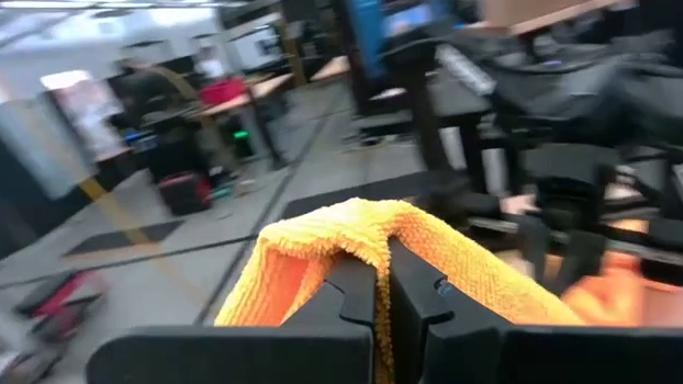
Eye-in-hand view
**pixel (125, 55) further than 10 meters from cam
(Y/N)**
N

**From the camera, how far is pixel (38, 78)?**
4.28 meters

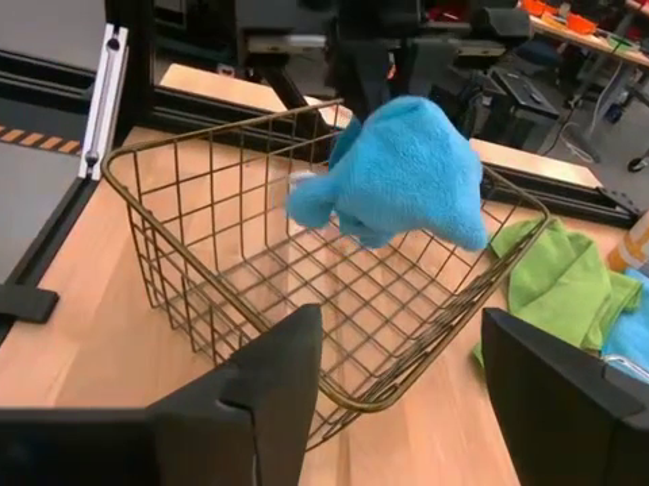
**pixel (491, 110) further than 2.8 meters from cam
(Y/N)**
N

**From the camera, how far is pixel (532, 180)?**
0.63 meters

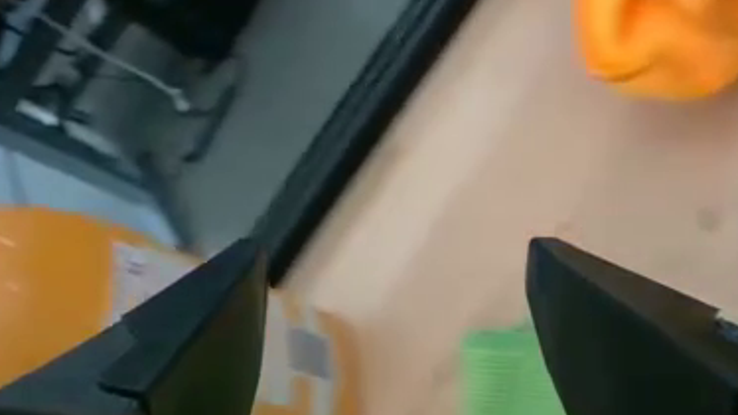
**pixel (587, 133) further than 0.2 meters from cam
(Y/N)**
Y

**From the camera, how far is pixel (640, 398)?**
0.08 meters

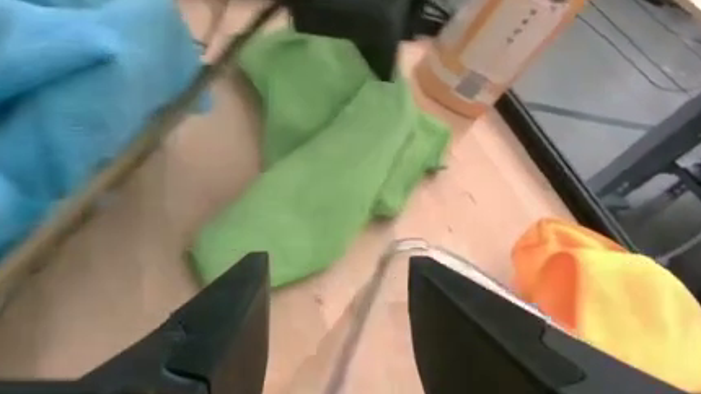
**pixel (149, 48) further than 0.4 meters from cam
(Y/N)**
N

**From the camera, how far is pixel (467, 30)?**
0.46 meters

